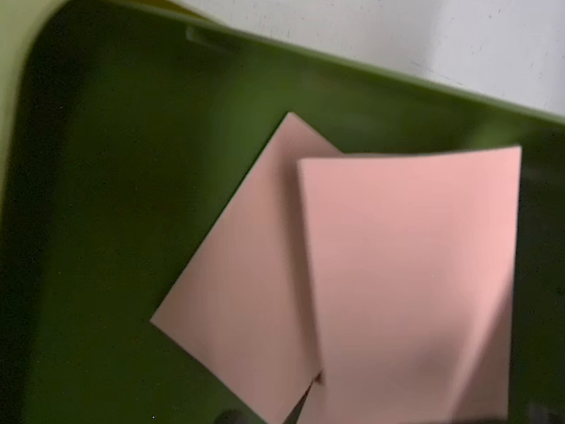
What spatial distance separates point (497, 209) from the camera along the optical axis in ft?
0.375

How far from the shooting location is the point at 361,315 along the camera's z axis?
13.1 cm

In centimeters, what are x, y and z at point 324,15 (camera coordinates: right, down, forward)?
(2.8, -11.8, 29.4)

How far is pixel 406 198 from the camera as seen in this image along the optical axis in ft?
0.398

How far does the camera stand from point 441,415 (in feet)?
0.427

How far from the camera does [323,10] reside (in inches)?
11.58

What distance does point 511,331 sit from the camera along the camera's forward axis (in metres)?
0.121

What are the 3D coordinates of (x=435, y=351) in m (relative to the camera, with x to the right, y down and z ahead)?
(0.043, 0.036, 0.127)

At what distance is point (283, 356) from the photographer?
0.478 ft

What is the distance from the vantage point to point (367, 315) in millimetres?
131

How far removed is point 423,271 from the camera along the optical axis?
4.88 inches
